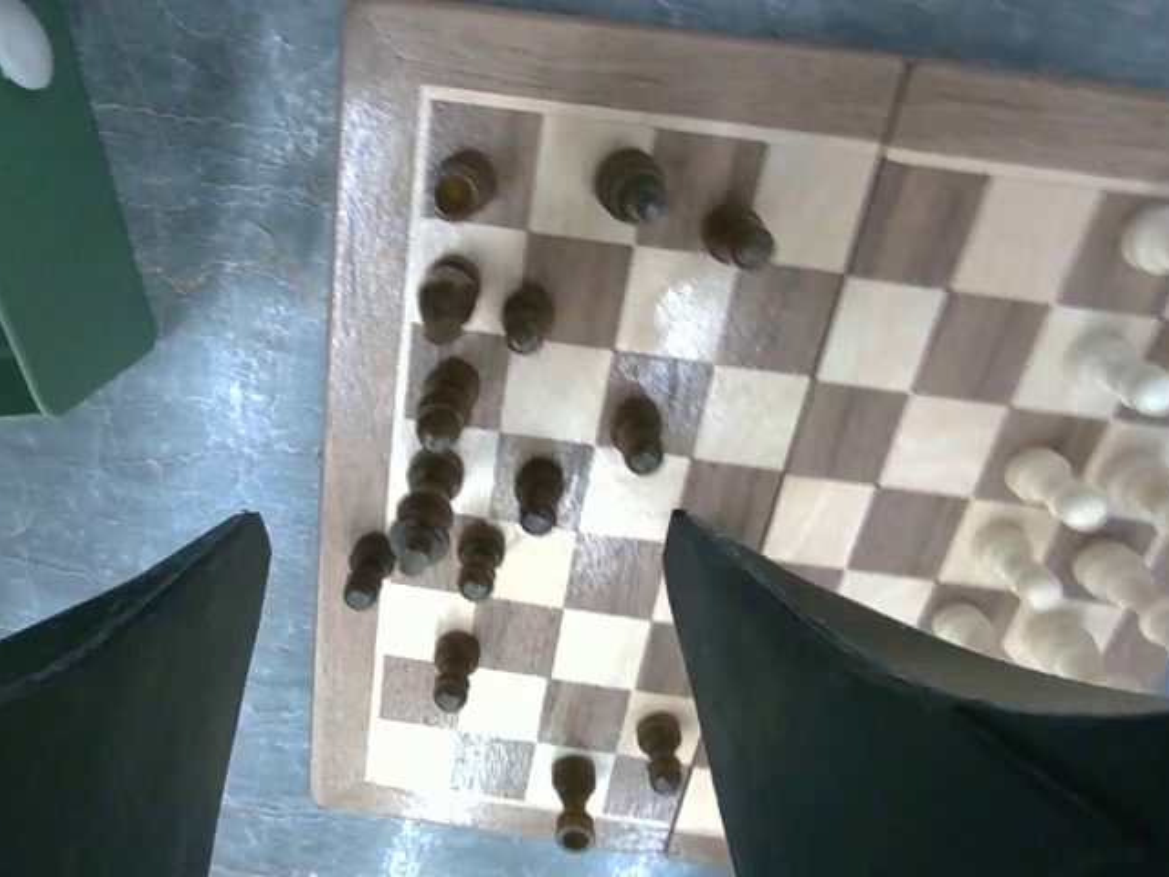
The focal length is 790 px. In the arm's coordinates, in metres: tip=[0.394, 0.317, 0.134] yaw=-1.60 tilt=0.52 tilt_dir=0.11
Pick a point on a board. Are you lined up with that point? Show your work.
Board: at (846, 369)
Spot straight below the gripper: (491, 384)
Gap right in the image ≈ 0.102 m
Gap up in the image ≈ 0.007 m
Image right, in the arm's axes = (cos(yaw), sin(yaw)) = (cos(-1.60), sin(-1.60)) = (-0.029, -1.000)
Image up, in the arm's axes = (-sin(yaw), cos(yaw)) = (1.000, -0.029)
Move = gap right · image right + gap up · image up = 0.102 · (-0.029, -1.000) + 0.007 · (1.000, -0.029) = (0.004, -0.102) m
New position = tip + move = (0.394, 0.317) + (0.004, -0.102) = (0.398, 0.215) m
Distance to move = √(0.004² + (-0.102)²) = 0.102 m
Lined up (within 0.02 m)? 0.102 ≥ 0.02, so no
